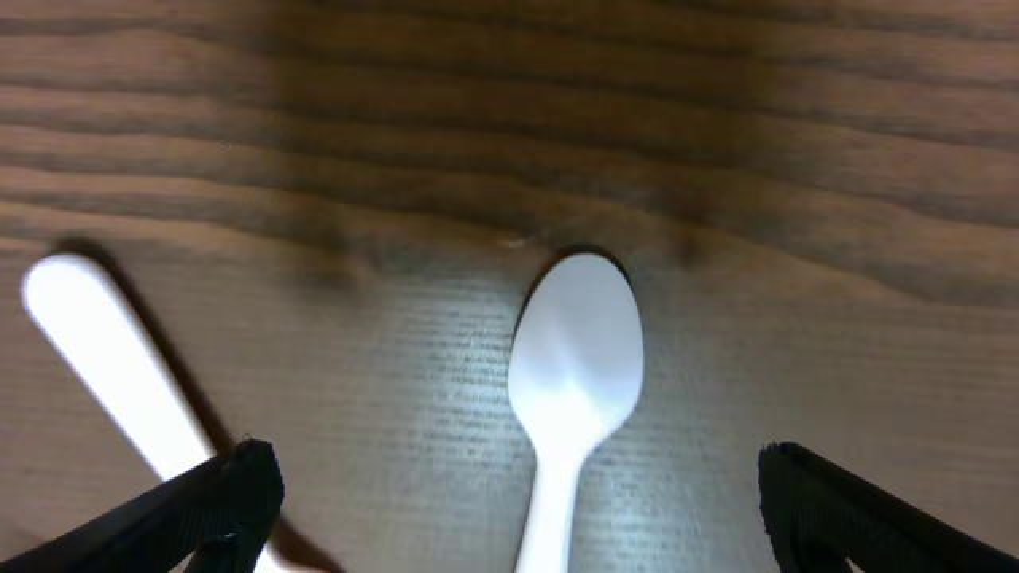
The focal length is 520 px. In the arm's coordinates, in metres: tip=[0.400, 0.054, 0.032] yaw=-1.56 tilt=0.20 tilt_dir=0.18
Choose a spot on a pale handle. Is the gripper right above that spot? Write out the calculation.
Pale handle: at (553, 500)
Where the gripper would land: (514, 383)
Error right in the picture ≈ 0.012 m
Error up in the picture ≈ -0.039 m
Picture right, in the arm's axes = (cos(yaw), sin(yaw)) = (cos(-1.56), sin(-1.56)) = (0.011, -1.000)
Picture up, in the arm's axes = (-sin(yaw), cos(yaw)) = (1.000, 0.011)
Move = error right × picture right + error up × picture up = 0.012 × (0.011, -1.000) + (-0.039) × (1.000, 0.011) = (-0.039, -0.012) m
Target = tip + move = (0.400, 0.054) + (-0.039, -0.012) = (0.361, 0.042) m
Length of the move = √((-0.039)² + (-0.012)²) = 0.041 m
Lined up (within 0.02 m)? 0.041 ≥ 0.02, so no
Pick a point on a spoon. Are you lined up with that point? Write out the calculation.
Spoon: at (575, 382)
Where the gripper would land: (514, 383)
Error right in the picture ≈ 0.015 m
Error up in the picture ≈ 0.002 m
Picture right, in the arm's axes = (cos(yaw), sin(yaw)) = (cos(-1.56), sin(-1.56)) = (0.011, -1.000)
Picture up, in the arm's axes = (-sin(yaw), cos(yaw)) = (1.000, 0.011)
Move = error right × picture right + error up × picture up = 0.015 × (0.011, -1.000) + 0.002 × (1.000, 0.011) = (0.002, -0.015) m
Target = tip + move = (0.400, 0.054) + (0.002, -0.015) = (0.402, 0.039) m
Length of the move = √(0.002² + (-0.015)²) = 0.015 m
Lined up (within 0.02 m)? 0.015 < 0.02, so yes
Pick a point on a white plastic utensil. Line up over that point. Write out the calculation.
White plastic utensil: at (80, 309)
Where the gripper would land: (514, 383)
Error right in the picture ≈ -0.112 m
Error up in the picture ≈ 0.016 m
Picture right, in the arm's axes = (cos(yaw), sin(yaw)) = (cos(-1.56), sin(-1.56)) = (0.011, -1.000)
Picture up, in the arm's axes = (-sin(yaw), cos(yaw)) = (1.000, 0.011)
Move = error right × picture right + error up × picture up = -0.112 × (0.011, -1.000) + 0.016 × (1.000, 0.011) = (0.015, 0.112) m
Target = tip + move = (0.400, 0.054) + (0.015, 0.112) = (0.415, 0.166) m
Length of the move = √(0.015² + 0.112²) = 0.113 m
Lined up before moving (within 0.02 m)? 0.113 ≥ 0.02, so no
